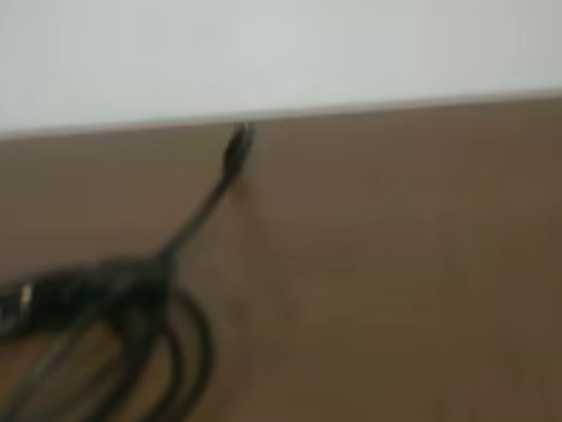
Q1. Estimate how far the point at <263, 32> lies from the point at <141, 332> in the physical scene.
A1. Around 10.2 inches

Q2. Which has the lower depth value, the point at <372, 295> or the point at <78, 67>?
A2. The point at <372, 295>

Q3. Camera-wise, the point at <141, 332> or the point at <263, 32>, which is closer?
A3. The point at <141, 332>

Q4. Quick one: depth of the point at <198, 278>?
A4. Around 19.3 inches

Q5. 50 inches — is the point at <480, 38> closer than that to the camera? Answer yes or no.
A5. Yes

